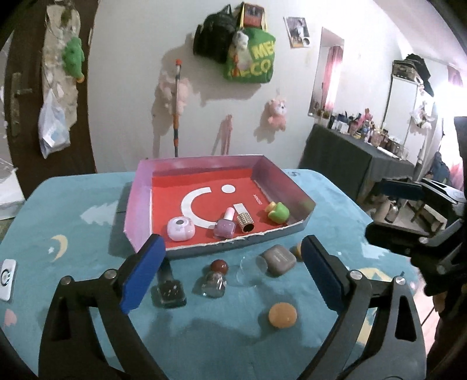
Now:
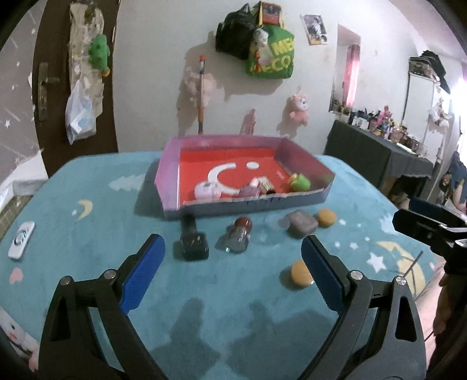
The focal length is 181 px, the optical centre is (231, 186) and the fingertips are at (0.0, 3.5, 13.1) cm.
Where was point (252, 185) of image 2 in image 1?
[228, 218]
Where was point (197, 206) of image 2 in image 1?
[170, 251]
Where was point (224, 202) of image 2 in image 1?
[198, 246]
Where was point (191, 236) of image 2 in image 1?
[168, 286]
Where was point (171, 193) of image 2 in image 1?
[143, 229]
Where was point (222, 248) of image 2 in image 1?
[200, 293]
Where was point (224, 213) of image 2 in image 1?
[199, 253]
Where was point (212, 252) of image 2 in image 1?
[190, 298]
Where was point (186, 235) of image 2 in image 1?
[163, 284]
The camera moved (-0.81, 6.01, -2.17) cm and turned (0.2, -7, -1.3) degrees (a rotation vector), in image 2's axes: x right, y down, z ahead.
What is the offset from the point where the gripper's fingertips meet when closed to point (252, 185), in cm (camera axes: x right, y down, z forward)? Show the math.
Match in image 1: (228, 218)
Lens distortion: small
Corrected for the turn = (228, 218) rotated by (-0.2, 7, 1.3) degrees = (249, 219)
Parallax in y = 219 - 185 = 34 px
Pixels from centre = 219 - 186 = 33 px
Depth = (focal length * move down - pixels from centre * move ahead) / parallax = (181 * 6.01 - 33 * (-2.17)) / 34 = (1087.81 - (-71.61)) / 34 = 1159.42 / 34 = 34.1 cm
Right of the camera = (x - centre x) * depth / focal length = (252 - 231) * 34.1 / 181 = 4.0 cm
Down from the camera = (y - centre y) * depth / focal length = (185 - 186) * 34.1 / 181 = -0.2 cm
Offset = (right, down, depth) - fingertips = (4.0, -0.2, 34.1) - (0.0, 3.5, 13.1) = (4.0, -3.7, 21.0) cm
Between the fingers? no
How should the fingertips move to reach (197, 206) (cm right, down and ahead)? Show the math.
Match in image 1: (170, 251)
Lens distortion: too large to triangulate
Depth by eye ~ 25.7 cm
Right of the camera ~ -5.0 cm
Down from the camera ~ 3.0 cm
Offset = (right, down, depth) - fingertips = (-5.0, 3.0, 25.7) - (0.0, 3.5, 13.1) = (-5.0, -0.5, 12.6) cm
Between the fingers? no
